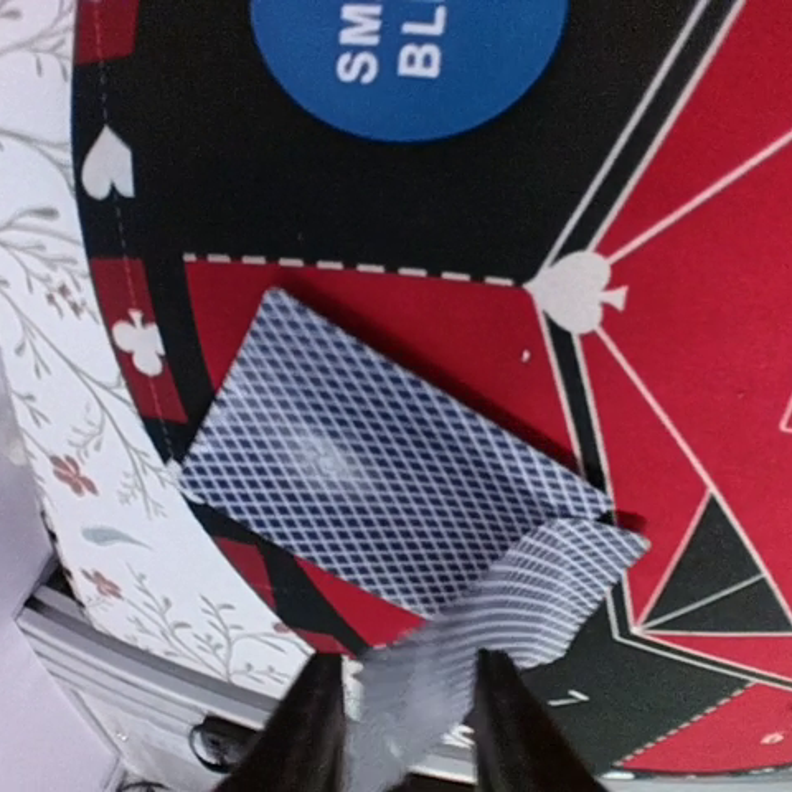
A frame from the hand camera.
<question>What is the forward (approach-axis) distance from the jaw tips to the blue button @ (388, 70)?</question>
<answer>about 2.8 centimetres</answer>
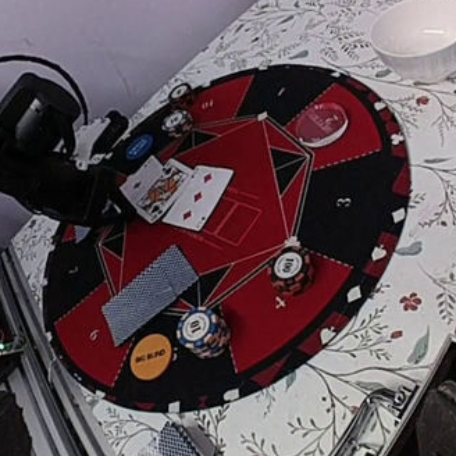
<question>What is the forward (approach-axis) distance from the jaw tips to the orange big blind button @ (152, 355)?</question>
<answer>about 25.8 centimetres</answer>
